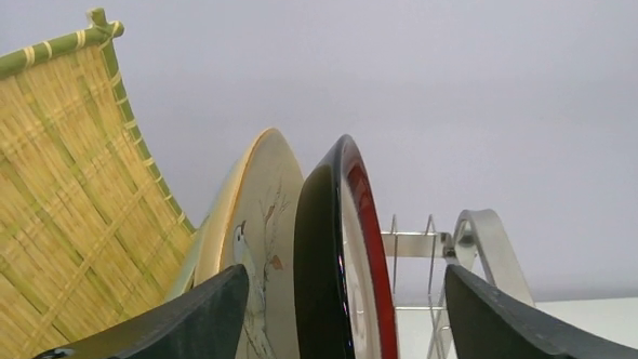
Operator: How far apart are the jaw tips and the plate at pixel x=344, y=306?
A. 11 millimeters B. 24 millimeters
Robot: A
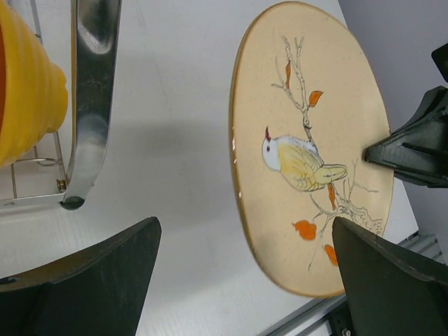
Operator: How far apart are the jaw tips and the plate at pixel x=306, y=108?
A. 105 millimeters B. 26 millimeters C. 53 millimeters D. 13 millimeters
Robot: A
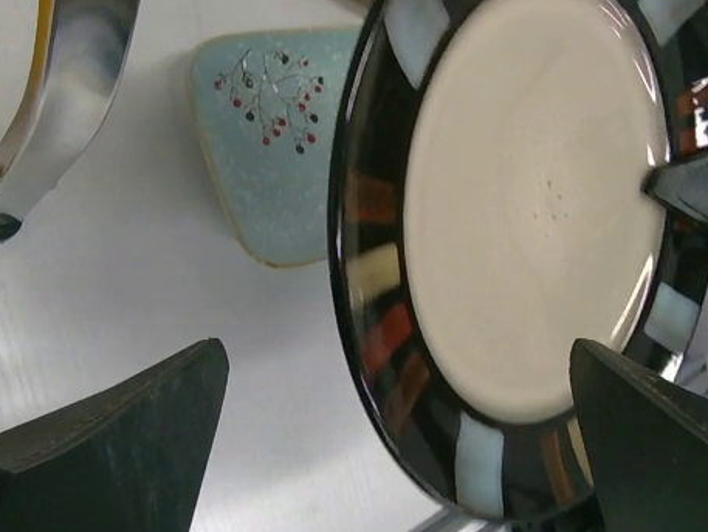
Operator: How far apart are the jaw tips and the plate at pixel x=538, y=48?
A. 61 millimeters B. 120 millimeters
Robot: B
